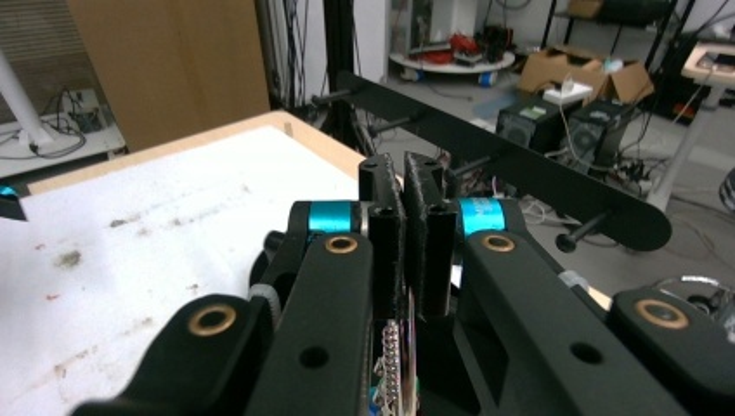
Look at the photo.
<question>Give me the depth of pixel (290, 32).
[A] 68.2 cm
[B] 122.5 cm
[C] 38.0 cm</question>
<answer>[B]</answer>
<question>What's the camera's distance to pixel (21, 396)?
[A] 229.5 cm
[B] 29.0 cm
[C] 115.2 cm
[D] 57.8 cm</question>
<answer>[B]</answer>
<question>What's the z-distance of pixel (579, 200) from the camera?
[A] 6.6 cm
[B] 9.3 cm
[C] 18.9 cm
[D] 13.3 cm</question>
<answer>[C]</answer>
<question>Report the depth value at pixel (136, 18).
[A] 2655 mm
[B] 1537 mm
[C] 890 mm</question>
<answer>[B]</answer>
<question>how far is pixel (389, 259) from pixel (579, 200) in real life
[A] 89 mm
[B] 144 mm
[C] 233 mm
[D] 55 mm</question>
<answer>[B]</answer>
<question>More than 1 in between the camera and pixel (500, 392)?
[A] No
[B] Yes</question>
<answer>[B]</answer>
